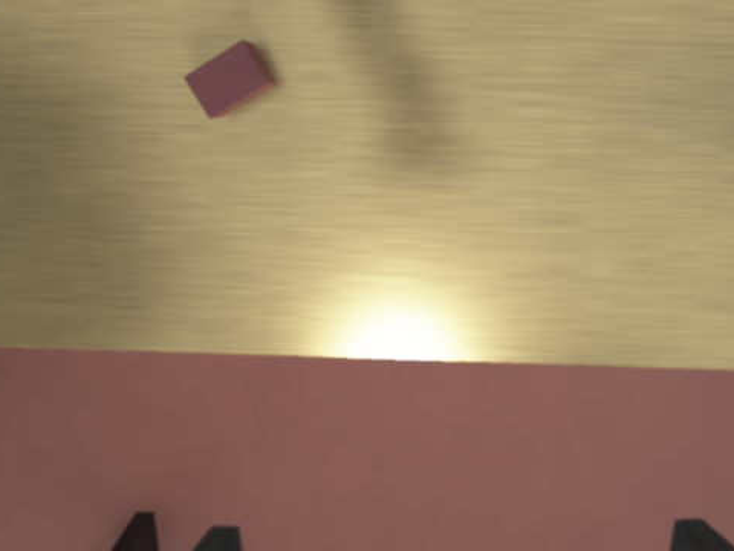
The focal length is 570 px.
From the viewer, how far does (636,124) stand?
0.335 m

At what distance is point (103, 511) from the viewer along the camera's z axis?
1.585 m

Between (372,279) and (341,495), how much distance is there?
1.273 metres

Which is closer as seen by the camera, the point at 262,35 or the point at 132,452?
the point at 262,35

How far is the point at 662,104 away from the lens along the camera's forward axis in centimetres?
33.0

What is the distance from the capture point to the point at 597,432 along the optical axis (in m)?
1.393

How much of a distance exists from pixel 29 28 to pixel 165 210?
0.129m

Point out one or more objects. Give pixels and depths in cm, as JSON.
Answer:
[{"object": "block", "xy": [230, 80], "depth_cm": 32.5}]

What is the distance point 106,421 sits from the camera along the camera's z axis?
149.4 centimetres

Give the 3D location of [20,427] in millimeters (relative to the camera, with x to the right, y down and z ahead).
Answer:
(-896, 395, 1520)

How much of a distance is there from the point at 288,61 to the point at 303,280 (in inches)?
5.41

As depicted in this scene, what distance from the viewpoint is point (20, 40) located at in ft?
1.149

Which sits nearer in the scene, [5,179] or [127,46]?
[127,46]

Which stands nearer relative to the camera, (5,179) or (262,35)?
(262,35)

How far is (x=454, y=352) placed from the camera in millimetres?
390

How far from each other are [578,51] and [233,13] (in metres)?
0.203

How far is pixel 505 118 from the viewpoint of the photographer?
13.39 inches

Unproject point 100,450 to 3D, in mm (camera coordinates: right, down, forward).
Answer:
(-697, 459, 1523)
